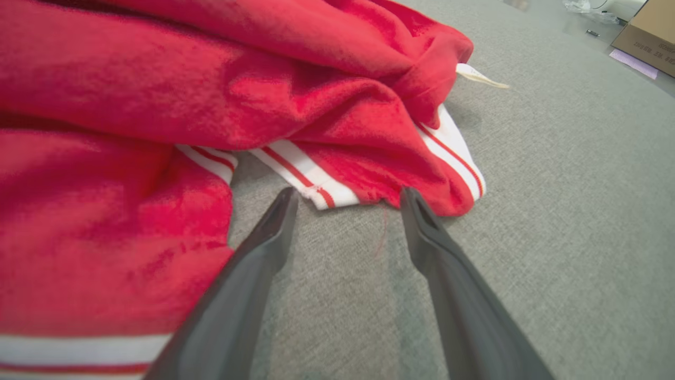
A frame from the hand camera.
Query: Tell me if point 346,277 is beyond 18cm from the camera. (Y/N)
Result: N.
Query: distance camera point 114,126
Report lengths in cm. Number only.
Result: 7.3
Query: Which has more distance from the camera: point 227,116 or point 240,273?
Result: point 227,116
